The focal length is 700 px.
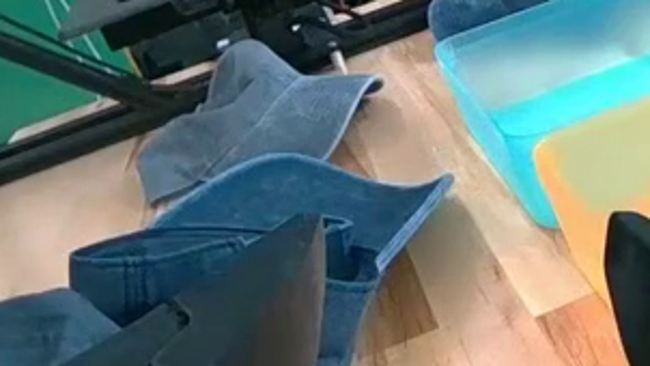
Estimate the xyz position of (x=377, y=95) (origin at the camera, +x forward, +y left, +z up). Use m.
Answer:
(0.634, -0.049, 0.080)

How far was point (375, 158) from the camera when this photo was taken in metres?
0.53

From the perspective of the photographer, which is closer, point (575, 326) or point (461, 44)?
point (575, 326)

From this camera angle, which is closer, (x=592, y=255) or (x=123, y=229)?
(x=592, y=255)

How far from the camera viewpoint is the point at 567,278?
0.35 m

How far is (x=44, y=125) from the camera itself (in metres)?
0.87

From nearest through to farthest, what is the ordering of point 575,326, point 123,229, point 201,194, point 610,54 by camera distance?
point 575,326
point 201,194
point 610,54
point 123,229

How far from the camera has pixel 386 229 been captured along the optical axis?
1.343ft

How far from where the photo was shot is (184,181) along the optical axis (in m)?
0.61

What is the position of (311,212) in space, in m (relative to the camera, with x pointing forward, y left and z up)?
(0.469, 0.008, -0.018)

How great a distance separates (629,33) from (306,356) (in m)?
0.50

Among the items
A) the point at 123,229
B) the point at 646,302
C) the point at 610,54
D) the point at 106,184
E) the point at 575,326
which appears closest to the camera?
the point at 646,302

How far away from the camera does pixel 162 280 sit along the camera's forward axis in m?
0.41

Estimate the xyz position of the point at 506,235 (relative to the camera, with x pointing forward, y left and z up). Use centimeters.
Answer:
(39.6, -10.5, -3.0)

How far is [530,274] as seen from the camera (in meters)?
0.36

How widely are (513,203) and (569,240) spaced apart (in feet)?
0.29

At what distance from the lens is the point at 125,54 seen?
3.920 ft

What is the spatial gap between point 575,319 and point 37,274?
0.42 m

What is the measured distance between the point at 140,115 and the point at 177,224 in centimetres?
36.2

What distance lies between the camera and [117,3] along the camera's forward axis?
1.19 metres

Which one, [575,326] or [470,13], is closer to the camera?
[575,326]

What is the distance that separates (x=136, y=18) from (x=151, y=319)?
113.0 cm

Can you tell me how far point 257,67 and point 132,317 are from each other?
0.27m
